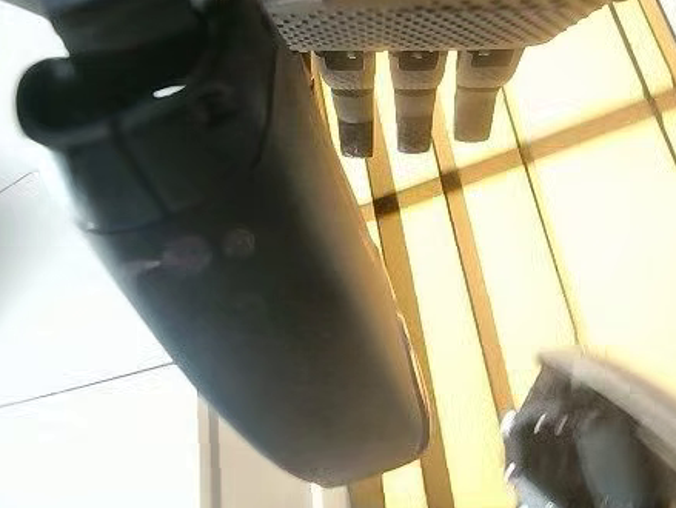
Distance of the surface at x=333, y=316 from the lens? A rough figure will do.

7 cm

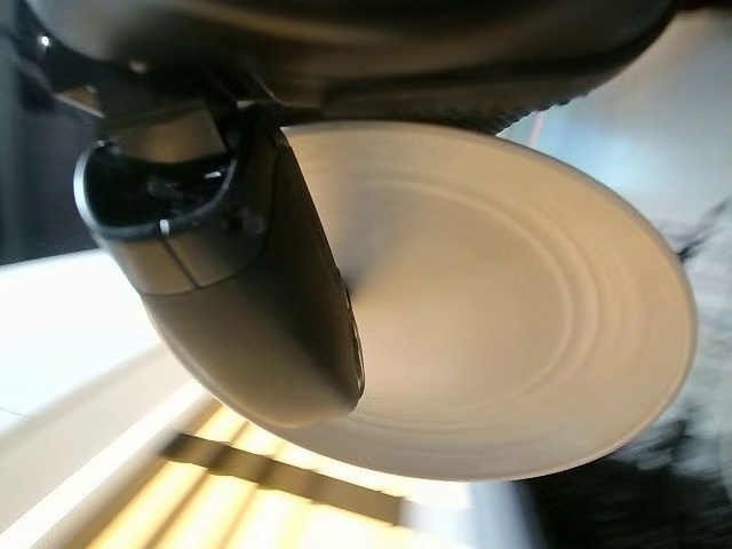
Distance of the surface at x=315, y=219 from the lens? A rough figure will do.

7 cm

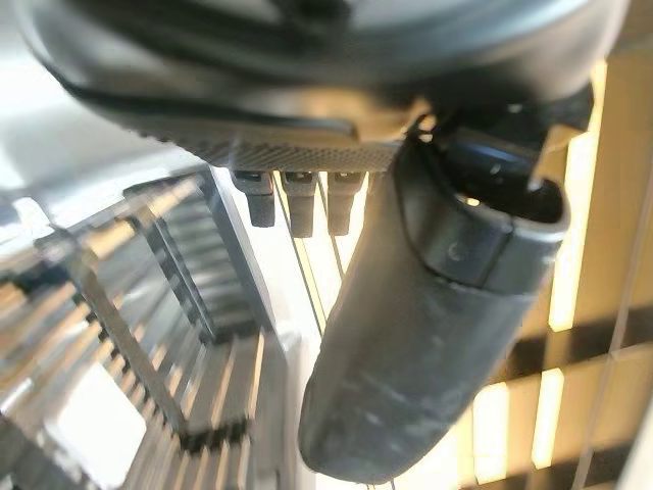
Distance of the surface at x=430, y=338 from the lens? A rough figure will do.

5 cm

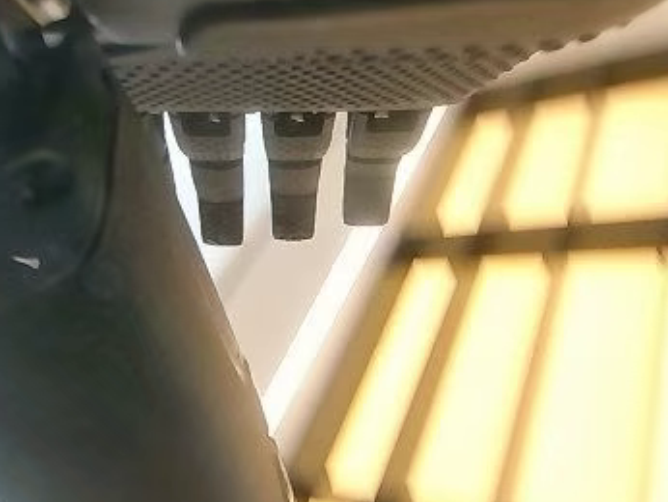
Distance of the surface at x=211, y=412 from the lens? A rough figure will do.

6 cm

